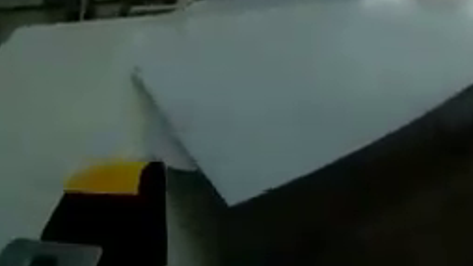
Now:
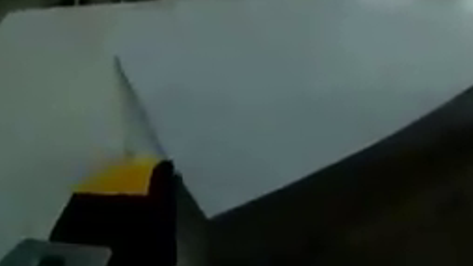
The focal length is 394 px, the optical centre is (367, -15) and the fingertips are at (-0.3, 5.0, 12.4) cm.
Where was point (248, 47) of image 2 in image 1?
[258, 56]
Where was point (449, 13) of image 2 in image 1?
[451, 20]
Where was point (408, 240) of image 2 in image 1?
[410, 238]
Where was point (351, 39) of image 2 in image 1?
[352, 47]
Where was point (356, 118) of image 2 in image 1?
[354, 120]
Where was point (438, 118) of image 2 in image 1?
[435, 118]
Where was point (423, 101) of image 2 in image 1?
[420, 102]
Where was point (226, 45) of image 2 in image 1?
[237, 55]
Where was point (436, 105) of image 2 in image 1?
[433, 105]
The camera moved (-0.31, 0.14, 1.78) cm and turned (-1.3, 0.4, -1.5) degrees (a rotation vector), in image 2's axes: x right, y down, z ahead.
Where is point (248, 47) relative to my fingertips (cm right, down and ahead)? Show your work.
Match in image 1: (258, 56)
Lens distortion: small
Corrected for the turn = (258, 56) rotated by (1.3, -0.4, 1.5) degrees = (254, 44)
Shift in x = 254 − 248 = 6 px, too small to triangulate
Depth by eye ≈ 24.5 cm
Right of the camera ≈ -7.7 cm
Down from the camera ≈ 4.0 cm
Offset = (right, down, depth) − fingertips = (-7.7, 4.0, 24.5) − (-0.3, 5.0, 12.4) = (-7.4, -1.0, 12.1) cm
Is that point where the fingertips would close? no
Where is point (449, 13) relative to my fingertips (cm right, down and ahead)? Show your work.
Match in image 1: (451, 20)
Lens distortion: small
Corrected for the turn = (451, 20) rotated by (1.3, -0.4, 1.5) degrees = (447, 13)
Shift in x = 447 − 449 = -2 px, too small to triangulate
Depth by eye ≈ 36.0 cm
Right of the camera ≈ 7.6 cm
Down from the camera ≈ 2.7 cm
Offset = (right, down, depth) − fingertips = (7.6, 2.7, 36.0) − (-0.3, 5.0, 12.4) = (7.9, -2.3, 23.6) cm
Is that point where the fingertips would close? no
